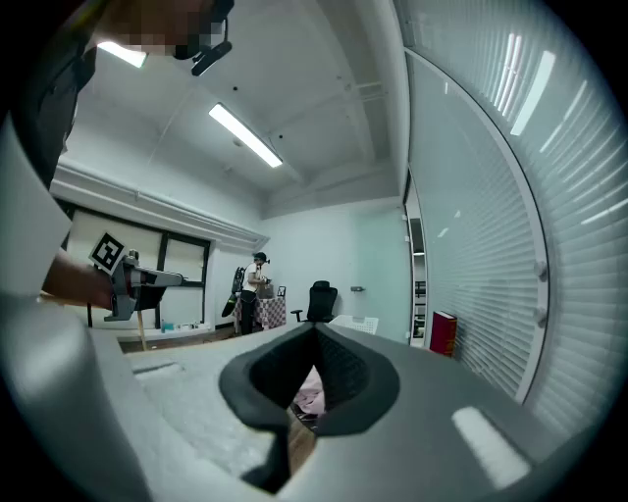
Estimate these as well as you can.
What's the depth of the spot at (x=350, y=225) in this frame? approx. 253 cm
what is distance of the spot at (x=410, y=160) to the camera approx. 126 cm
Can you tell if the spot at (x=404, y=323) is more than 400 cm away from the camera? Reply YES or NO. NO
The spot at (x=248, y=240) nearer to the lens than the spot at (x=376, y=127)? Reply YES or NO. NO
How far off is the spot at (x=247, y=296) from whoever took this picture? approx. 234 cm
